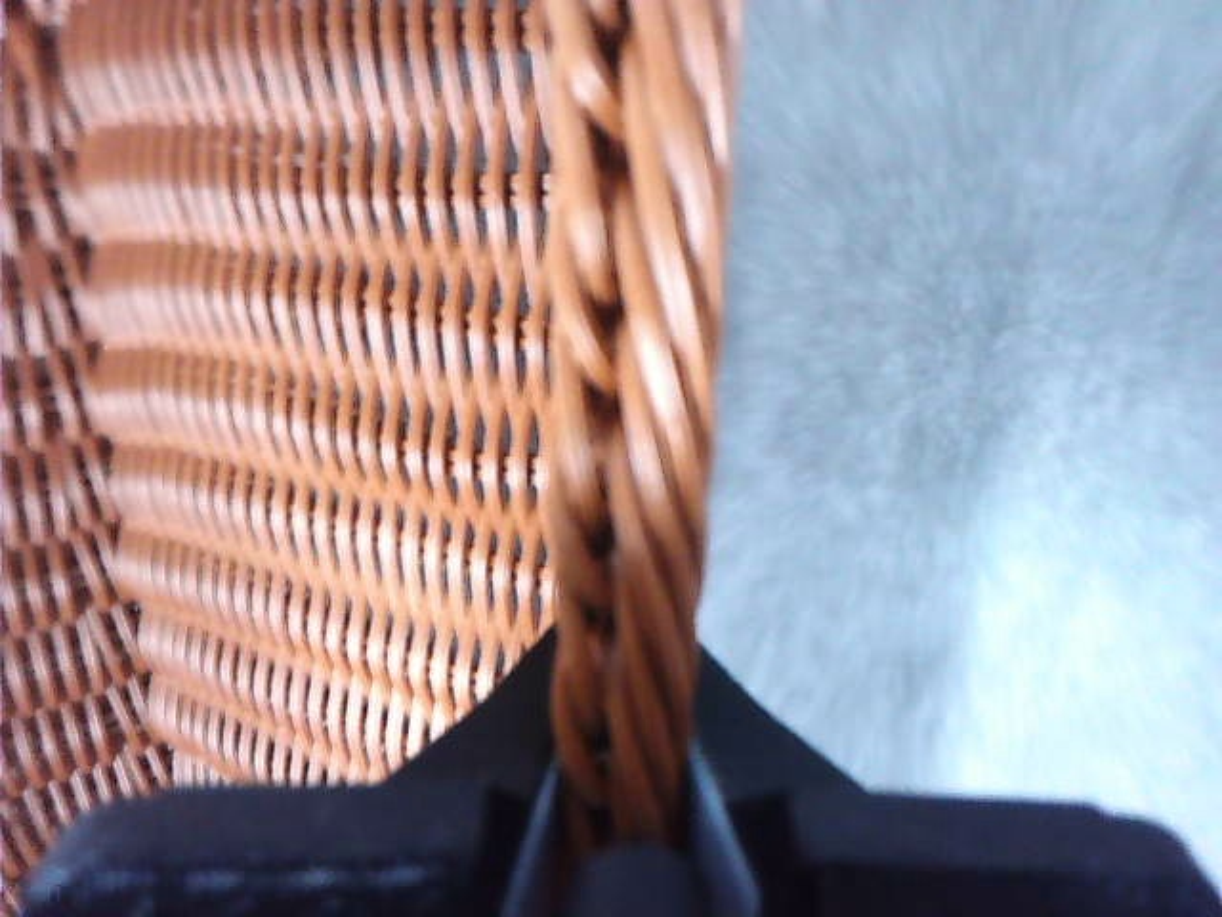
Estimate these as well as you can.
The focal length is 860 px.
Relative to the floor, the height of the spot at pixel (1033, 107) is 0.0 cm.
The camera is 16.9 cm above the floor.
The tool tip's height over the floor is 6.6 cm.
